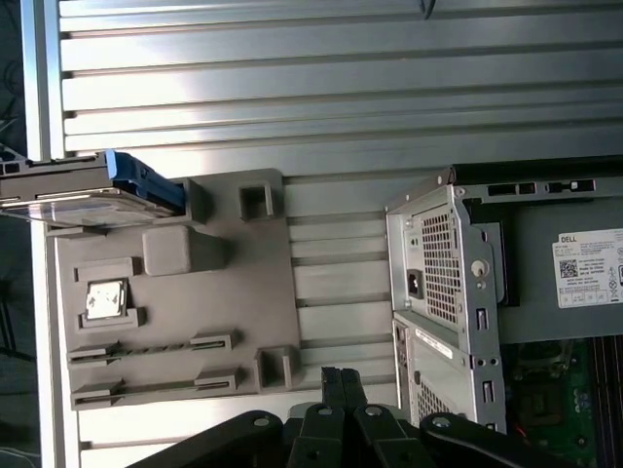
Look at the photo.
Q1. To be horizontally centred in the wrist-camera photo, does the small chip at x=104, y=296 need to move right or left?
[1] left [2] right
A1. 2

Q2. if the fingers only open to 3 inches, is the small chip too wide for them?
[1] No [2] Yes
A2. 1

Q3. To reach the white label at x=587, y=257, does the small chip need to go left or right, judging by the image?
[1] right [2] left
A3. 1

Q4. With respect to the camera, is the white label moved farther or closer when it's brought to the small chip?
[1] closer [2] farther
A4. 2

